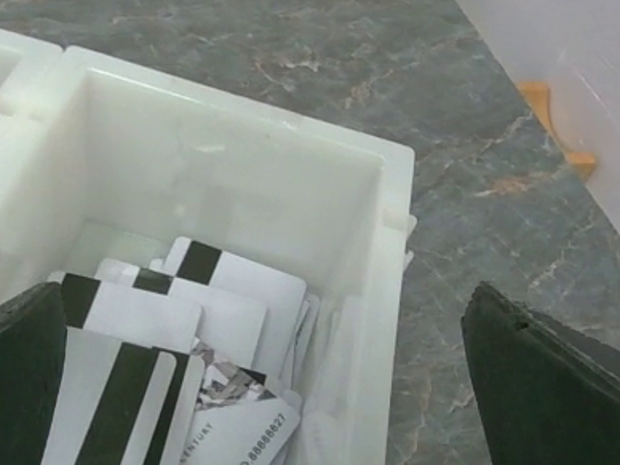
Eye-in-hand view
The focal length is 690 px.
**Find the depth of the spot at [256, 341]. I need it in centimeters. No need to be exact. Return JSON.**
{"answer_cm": 24}

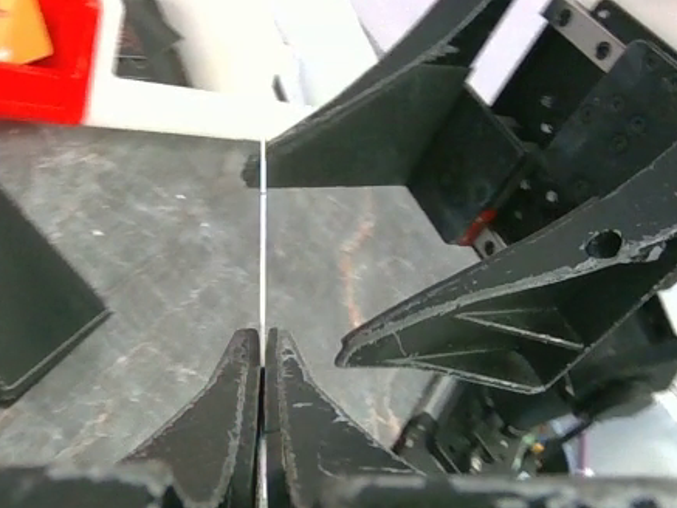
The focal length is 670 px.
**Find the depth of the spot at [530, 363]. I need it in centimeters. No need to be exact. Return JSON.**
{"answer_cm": 23}

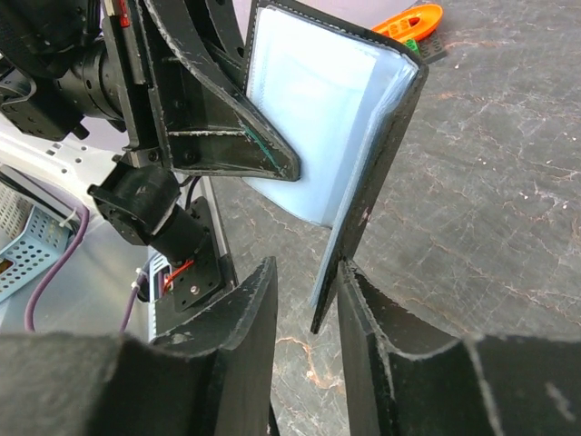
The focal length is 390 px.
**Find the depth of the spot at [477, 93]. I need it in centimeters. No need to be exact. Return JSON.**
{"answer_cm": 45}

